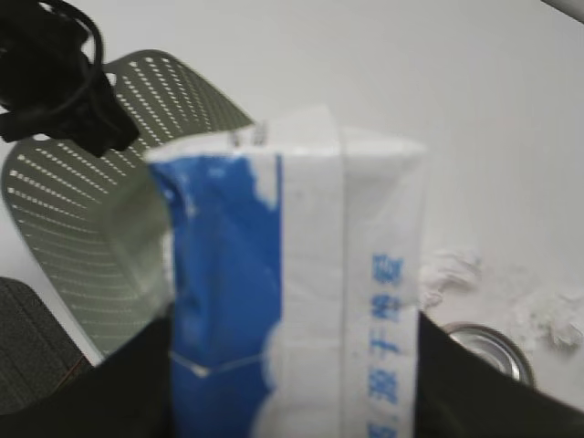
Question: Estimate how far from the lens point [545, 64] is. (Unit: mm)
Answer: 441 millimeters, roughly.

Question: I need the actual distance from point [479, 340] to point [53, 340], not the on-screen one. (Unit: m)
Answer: The distance is about 1.169 meters.

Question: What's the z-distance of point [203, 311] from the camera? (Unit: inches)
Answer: That's 2.4 inches.

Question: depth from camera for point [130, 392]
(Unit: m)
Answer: I'd say 0.066 meters.

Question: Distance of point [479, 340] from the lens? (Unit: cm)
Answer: 22.2 centimeters or so.

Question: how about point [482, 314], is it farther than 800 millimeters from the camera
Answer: no

